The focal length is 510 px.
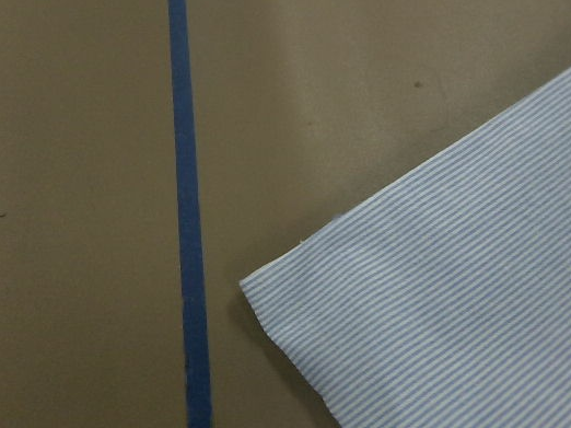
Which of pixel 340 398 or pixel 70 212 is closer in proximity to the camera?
pixel 340 398

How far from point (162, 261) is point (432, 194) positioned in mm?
122

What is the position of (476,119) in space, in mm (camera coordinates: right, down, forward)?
(94, -46, 247)

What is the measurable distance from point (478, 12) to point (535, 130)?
0.266ft

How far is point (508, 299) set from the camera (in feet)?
0.679

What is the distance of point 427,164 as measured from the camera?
229 mm

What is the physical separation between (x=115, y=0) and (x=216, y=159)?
4.58 inches

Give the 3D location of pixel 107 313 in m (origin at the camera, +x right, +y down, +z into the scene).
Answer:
(-0.075, 0.042, 0.217)

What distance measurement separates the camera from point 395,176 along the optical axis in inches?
9.32

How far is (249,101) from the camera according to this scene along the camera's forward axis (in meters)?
0.254

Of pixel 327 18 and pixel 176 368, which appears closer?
pixel 176 368

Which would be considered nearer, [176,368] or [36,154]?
[176,368]

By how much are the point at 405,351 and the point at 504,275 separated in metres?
0.054

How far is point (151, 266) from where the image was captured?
0.223 m

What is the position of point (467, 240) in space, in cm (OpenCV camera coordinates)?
(7.8, 1.1, 21.6)

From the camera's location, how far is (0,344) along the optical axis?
0.213 meters

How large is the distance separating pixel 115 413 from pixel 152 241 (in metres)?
0.071

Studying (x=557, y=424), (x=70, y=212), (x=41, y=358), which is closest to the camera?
(x=557, y=424)

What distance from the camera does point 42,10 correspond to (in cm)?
27.9

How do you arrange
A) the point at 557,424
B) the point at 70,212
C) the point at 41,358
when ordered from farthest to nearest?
the point at 70,212, the point at 41,358, the point at 557,424

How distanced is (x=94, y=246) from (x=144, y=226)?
0.076 feet

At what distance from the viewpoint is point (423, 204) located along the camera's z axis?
0.728 ft

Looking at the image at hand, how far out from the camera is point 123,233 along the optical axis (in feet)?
0.752
